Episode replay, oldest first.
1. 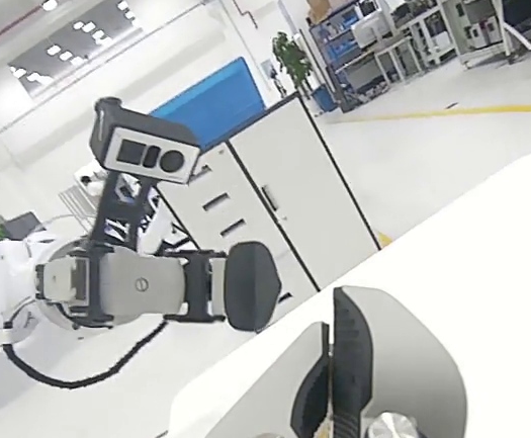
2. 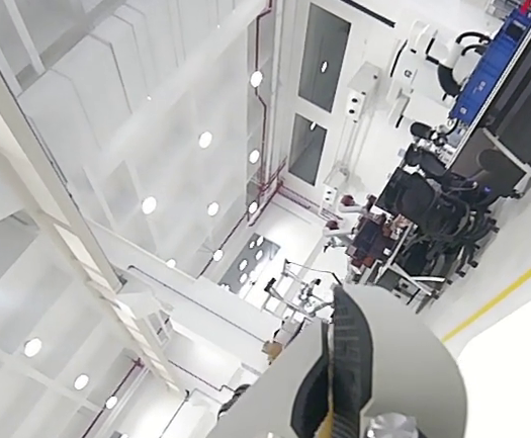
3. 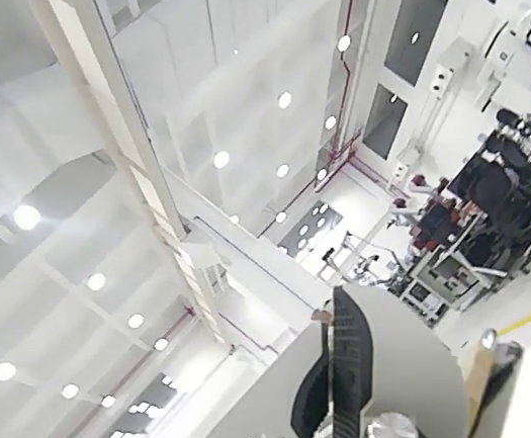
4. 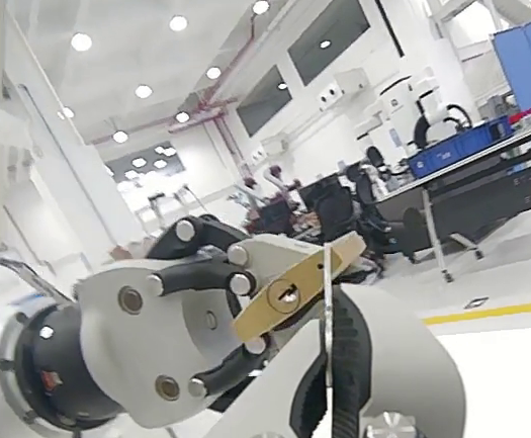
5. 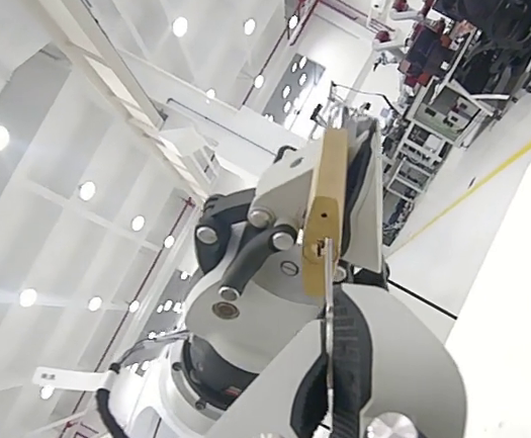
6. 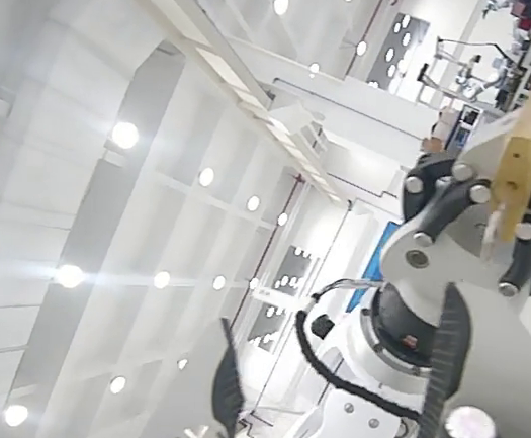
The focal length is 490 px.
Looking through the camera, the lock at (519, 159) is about 16 centimetres away.
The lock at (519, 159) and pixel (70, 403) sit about 506 centimetres from each other.
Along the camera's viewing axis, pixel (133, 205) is 458 centimetres out.
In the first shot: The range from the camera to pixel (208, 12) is 610 centimetres.
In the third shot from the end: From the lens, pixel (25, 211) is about 583 centimetres away.
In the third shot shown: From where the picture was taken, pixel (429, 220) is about 469 centimetres away.
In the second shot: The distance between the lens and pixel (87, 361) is 557 centimetres.
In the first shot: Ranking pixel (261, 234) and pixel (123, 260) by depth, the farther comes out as pixel (261, 234).
